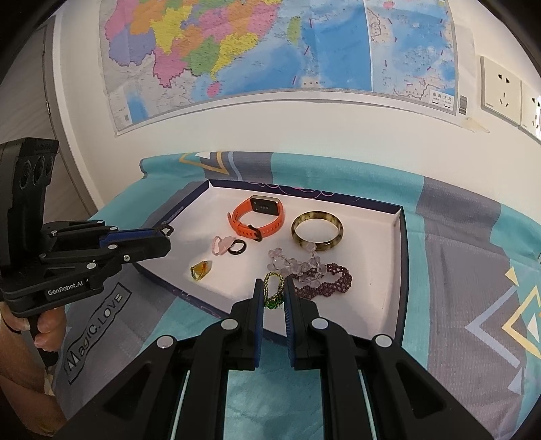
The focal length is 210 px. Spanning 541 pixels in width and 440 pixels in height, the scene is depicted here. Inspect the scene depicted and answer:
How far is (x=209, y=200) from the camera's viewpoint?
328 millimetres

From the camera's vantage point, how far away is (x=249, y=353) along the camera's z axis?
6.8cm

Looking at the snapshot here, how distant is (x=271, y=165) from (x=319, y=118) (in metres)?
0.115

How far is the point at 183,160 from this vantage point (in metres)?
0.432

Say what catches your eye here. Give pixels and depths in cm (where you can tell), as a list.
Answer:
- mottled bangle [317,230]
- orange watch [259,218]: 27.8 cm
- amber ring [200,270]
- white floor [375,315]: 16.0 cm
- black ring [241,248]

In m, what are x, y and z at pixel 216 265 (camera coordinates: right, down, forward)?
(-0.063, 0.036, 0.228)

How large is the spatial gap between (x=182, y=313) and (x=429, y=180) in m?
0.373

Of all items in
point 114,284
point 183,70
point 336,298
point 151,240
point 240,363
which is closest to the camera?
point 240,363

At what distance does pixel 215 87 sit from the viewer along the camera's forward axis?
0.308m

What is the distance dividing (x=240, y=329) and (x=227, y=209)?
9.58 inches

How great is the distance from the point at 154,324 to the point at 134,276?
8.8 centimetres

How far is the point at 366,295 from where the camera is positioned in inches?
6.92

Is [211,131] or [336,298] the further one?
[211,131]

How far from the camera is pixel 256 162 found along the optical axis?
1.173ft

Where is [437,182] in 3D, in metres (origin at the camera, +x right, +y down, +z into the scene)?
(0.254, -0.078, 0.237)

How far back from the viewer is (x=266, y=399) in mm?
120

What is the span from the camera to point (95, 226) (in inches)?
5.56

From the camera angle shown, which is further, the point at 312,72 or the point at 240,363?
the point at 312,72
